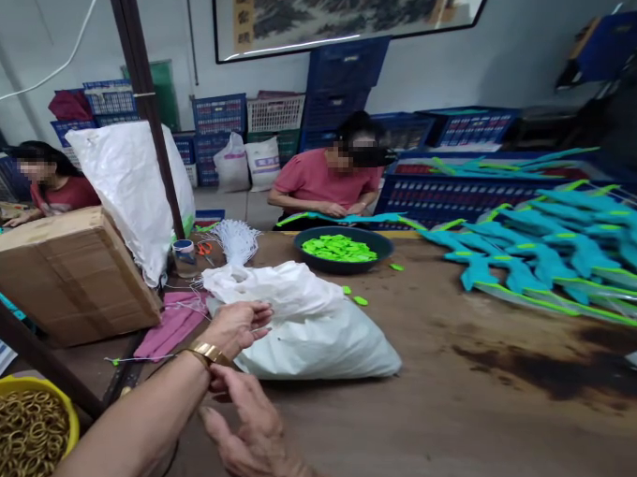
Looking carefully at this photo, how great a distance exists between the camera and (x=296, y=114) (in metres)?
3.50

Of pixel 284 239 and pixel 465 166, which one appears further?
pixel 465 166

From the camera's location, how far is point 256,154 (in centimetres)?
346.1

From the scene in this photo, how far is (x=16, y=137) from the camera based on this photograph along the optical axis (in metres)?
3.19

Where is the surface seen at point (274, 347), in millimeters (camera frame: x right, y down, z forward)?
(-74, 280, 570)

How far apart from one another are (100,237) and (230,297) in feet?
1.12

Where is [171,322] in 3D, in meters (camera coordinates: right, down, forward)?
(-0.369, 0.306, 0.706)

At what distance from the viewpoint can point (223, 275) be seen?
80.6cm

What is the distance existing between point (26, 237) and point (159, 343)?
46.1 cm

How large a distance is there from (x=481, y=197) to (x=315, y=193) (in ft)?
2.62

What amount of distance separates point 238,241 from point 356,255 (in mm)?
412

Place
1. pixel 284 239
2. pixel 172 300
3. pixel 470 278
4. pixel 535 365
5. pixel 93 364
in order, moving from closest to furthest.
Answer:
pixel 93 364 < pixel 172 300 < pixel 535 365 < pixel 470 278 < pixel 284 239

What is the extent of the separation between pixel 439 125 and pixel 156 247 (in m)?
3.74

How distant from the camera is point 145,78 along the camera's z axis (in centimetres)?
69.2

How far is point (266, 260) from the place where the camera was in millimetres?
1094

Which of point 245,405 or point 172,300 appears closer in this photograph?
point 245,405

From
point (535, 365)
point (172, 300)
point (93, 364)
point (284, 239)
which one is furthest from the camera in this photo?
point (284, 239)

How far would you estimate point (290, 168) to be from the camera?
4.833 feet

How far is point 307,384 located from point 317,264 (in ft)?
1.81

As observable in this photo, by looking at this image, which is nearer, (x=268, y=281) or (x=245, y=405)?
(x=245, y=405)

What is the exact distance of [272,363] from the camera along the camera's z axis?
1.828ft

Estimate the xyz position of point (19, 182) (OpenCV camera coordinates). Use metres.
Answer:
(-3.857, -1.124, 2.838)

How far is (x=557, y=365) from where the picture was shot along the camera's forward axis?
2.953 ft
